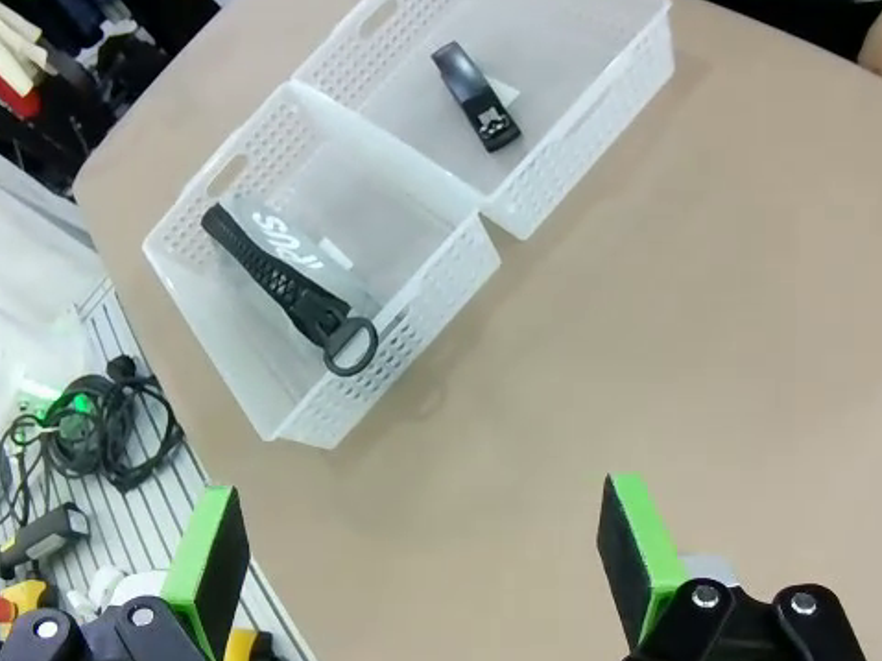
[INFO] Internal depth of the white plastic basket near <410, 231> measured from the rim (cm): 7 cm
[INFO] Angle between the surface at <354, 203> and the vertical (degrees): 89 deg
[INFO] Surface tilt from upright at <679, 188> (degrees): 90 deg
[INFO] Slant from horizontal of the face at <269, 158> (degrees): 82 deg
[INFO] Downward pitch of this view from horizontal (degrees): 55 deg
